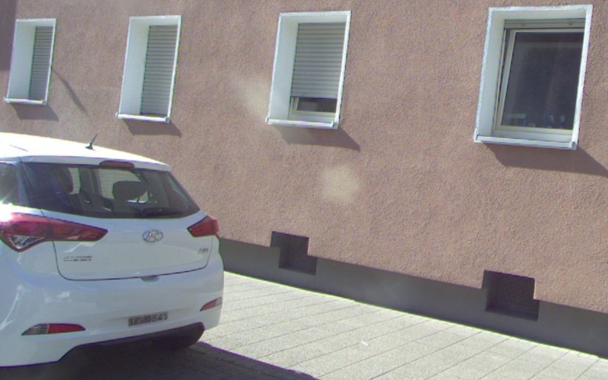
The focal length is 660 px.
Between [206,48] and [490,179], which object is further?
[206,48]

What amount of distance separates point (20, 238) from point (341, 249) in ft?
13.6

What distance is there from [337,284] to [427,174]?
1763 mm

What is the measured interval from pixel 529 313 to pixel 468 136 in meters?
1.88

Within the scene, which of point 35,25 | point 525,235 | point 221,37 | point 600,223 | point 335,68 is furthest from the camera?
point 35,25

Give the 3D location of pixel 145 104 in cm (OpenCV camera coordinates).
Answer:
(-228, -122, 1036)

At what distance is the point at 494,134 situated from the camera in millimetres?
6897

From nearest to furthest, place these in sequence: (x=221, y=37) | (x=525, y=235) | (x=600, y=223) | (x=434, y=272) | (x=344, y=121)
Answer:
(x=600, y=223) → (x=525, y=235) → (x=434, y=272) → (x=344, y=121) → (x=221, y=37)

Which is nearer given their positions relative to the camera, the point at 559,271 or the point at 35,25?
the point at 559,271

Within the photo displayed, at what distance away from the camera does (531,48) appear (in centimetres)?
734

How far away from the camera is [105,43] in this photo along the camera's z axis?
10454 millimetres

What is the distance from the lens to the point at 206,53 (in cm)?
915

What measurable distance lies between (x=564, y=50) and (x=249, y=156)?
401cm

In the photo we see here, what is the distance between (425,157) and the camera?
23.0 ft

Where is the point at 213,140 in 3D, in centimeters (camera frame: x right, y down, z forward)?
(-115, -62, 902)

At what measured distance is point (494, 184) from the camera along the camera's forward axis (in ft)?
21.3

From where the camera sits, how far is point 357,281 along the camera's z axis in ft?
25.3

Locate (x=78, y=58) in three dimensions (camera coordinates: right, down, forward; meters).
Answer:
(-3.37, -1.93, 10.85)

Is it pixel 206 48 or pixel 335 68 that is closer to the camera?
pixel 335 68

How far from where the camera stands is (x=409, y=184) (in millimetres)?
7126

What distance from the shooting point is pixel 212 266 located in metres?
4.97

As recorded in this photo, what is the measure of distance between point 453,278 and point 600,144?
1.99m

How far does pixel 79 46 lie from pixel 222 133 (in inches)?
130
